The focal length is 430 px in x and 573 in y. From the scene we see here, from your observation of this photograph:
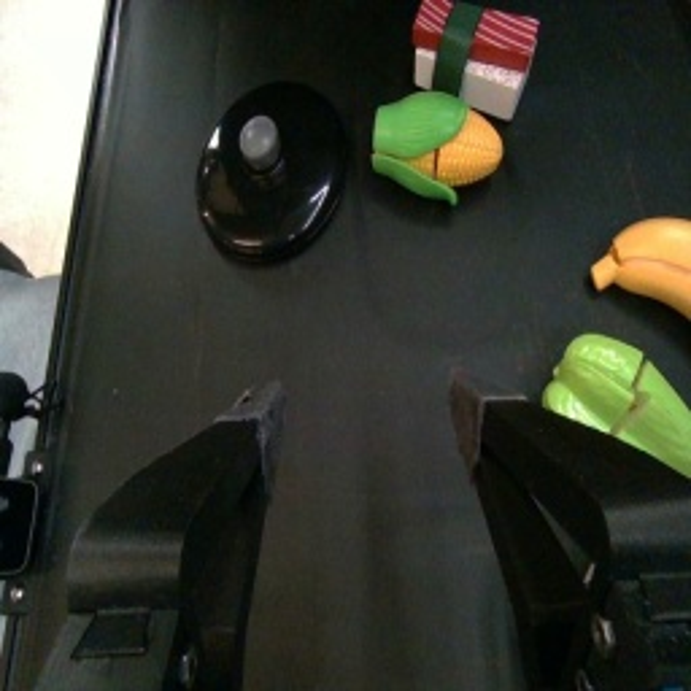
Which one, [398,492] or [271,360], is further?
[271,360]

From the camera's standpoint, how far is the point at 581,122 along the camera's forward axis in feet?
0.931

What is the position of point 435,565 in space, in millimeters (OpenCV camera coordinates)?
(47, 88, 224)

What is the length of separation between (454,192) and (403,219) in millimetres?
36

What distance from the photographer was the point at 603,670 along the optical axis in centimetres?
7.4

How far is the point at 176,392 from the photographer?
0.911 ft

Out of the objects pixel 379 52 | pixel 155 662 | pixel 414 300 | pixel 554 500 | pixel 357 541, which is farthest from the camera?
pixel 379 52

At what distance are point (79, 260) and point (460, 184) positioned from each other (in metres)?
0.284

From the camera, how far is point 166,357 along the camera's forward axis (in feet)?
0.939

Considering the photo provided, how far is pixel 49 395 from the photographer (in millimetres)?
293

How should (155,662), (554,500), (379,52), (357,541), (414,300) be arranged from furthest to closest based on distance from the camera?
1. (379,52)
2. (414,300)
3. (357,541)
4. (554,500)
5. (155,662)

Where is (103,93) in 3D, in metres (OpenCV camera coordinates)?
(-0.215, -0.165, 0.369)

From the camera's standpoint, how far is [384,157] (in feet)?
0.884

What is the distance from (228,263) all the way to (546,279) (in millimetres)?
210

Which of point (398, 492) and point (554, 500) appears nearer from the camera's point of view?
point (554, 500)

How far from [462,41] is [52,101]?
5.448ft

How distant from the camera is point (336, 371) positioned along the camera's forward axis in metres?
0.264

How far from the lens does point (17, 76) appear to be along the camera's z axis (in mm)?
1502

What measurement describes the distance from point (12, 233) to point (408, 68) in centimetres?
145.6

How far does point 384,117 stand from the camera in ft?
0.869

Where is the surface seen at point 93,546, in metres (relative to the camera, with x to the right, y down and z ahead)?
(-0.043, 0.026, 0.070)

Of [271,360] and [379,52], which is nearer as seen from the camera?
[271,360]

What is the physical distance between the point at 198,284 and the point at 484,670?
24.8 centimetres
